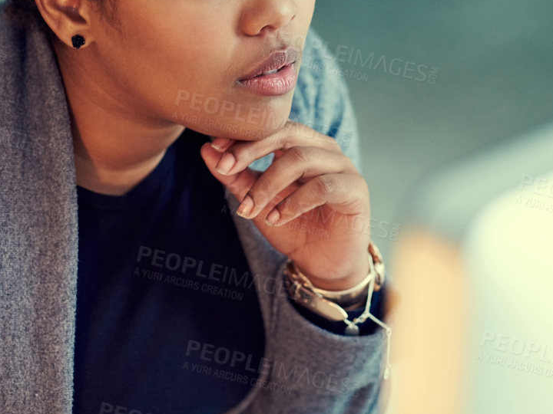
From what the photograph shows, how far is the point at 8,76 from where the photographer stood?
106cm

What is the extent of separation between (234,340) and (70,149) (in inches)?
11.5

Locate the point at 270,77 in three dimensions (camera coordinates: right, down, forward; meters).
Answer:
(0.00, -0.11, 1.05)

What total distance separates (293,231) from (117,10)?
0.93 feet

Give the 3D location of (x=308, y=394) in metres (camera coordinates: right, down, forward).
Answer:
(0.03, 0.18, 1.23)

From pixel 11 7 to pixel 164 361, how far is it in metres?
0.37

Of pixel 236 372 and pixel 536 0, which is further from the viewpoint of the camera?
pixel 536 0

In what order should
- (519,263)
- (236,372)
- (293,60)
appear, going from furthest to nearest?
(236,372)
(293,60)
(519,263)

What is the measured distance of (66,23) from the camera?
107cm

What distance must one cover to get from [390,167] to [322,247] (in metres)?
1.96

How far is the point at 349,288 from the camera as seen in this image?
120 centimetres

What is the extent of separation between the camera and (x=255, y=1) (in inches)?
39.7

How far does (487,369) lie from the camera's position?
415 millimetres

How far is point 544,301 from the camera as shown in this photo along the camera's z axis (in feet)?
1.35

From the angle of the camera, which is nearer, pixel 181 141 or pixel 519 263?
pixel 519 263

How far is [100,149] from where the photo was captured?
3.78 feet

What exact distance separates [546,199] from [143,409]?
84 centimetres

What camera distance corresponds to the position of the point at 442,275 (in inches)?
15.7

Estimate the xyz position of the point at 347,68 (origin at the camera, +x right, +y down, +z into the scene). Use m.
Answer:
(0.21, -0.41, 3.60)

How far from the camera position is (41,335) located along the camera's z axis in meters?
1.05

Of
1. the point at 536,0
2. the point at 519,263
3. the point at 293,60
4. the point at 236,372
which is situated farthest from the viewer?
the point at 536,0

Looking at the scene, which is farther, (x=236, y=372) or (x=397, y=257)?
(x=236, y=372)

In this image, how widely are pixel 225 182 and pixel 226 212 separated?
14cm
